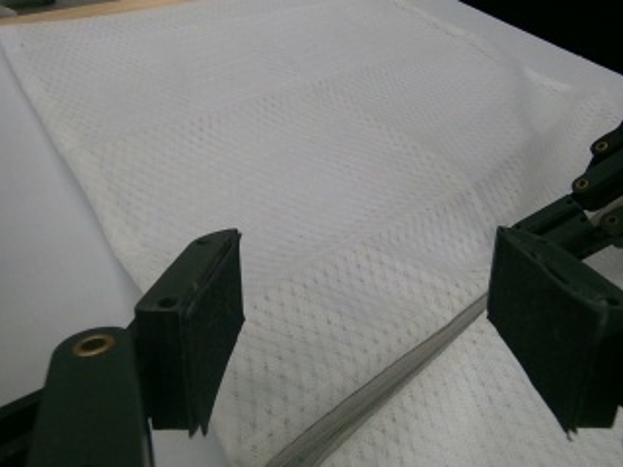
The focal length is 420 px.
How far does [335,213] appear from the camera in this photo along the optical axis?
24.3cm

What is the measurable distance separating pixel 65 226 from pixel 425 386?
0.641ft

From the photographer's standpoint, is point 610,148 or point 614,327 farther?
point 610,148

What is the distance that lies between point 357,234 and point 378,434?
104 millimetres

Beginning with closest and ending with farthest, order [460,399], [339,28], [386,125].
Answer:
[460,399] → [386,125] → [339,28]

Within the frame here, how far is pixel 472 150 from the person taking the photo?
0.293 metres

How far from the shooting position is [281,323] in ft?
0.635

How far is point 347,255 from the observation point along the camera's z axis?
8.75 inches

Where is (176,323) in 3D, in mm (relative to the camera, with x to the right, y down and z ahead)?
(-22, 15, 70)

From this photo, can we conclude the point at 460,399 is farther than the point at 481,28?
No

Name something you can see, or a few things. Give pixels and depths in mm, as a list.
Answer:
- ridge (368,399): 174 mm

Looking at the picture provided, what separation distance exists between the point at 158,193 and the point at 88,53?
0.595 feet

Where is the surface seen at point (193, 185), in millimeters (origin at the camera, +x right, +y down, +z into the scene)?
(-69, -28, 250)

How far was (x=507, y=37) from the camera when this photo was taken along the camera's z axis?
1.409 ft

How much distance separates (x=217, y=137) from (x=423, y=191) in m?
0.139

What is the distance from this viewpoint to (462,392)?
0.178m

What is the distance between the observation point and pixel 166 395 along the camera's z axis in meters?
0.072

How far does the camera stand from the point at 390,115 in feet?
1.029
